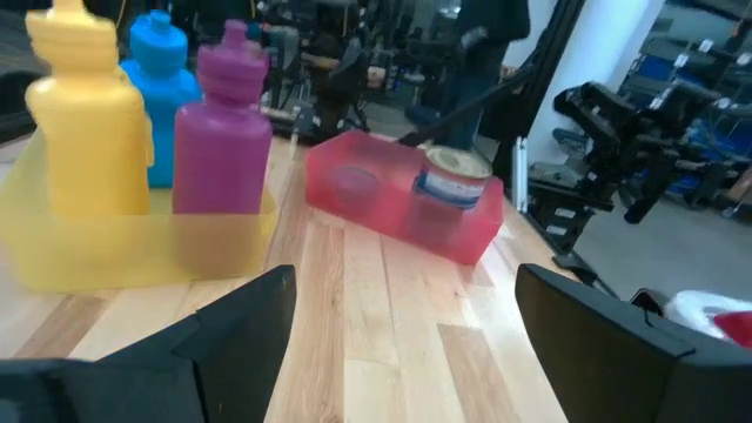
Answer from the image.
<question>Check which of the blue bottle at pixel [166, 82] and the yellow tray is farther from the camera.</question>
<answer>the blue bottle</answer>
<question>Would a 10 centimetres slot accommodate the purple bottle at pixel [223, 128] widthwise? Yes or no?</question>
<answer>yes</answer>
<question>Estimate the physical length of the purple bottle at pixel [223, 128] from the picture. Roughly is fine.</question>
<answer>14 centimetres</answer>
